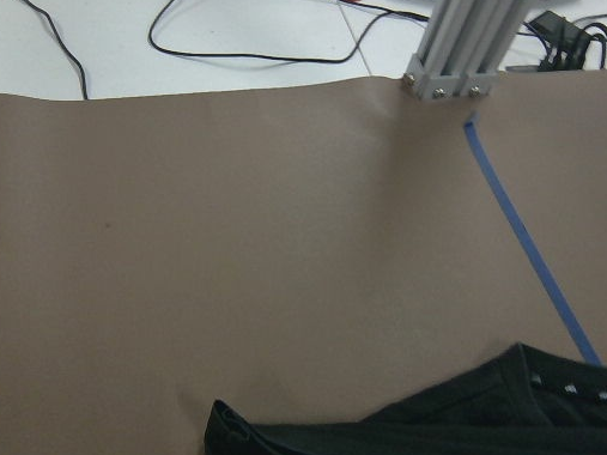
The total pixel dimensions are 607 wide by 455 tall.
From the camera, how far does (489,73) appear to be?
1.483 feet

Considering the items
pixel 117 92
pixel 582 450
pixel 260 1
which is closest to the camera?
pixel 582 450

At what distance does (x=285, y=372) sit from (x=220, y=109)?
0.212 m

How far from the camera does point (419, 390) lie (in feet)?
1.044

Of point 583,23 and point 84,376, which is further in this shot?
point 583,23

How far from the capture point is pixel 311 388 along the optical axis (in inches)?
12.18

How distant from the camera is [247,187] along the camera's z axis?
38.5 centimetres

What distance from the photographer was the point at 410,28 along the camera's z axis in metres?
0.706

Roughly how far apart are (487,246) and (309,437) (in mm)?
185

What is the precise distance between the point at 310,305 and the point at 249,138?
0.142m

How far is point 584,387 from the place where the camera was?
33.1 centimetres

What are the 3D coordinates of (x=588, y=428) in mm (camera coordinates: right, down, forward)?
(161, 114, 316)

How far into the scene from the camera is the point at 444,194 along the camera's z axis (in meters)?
0.408

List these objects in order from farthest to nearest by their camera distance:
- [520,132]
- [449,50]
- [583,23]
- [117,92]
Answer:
[583,23] > [117,92] > [520,132] > [449,50]

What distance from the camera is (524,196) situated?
418 millimetres

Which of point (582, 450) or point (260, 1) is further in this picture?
point (260, 1)

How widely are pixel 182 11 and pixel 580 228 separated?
496mm

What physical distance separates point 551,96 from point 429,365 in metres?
0.291

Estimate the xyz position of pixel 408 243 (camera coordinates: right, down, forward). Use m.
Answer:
(0.071, 0.011, 0.378)

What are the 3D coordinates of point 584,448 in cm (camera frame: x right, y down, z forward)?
(15.6, 12.3, 30.8)

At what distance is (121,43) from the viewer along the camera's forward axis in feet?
2.005

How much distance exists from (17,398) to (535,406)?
28.3cm

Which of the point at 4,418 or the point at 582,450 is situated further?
the point at 582,450
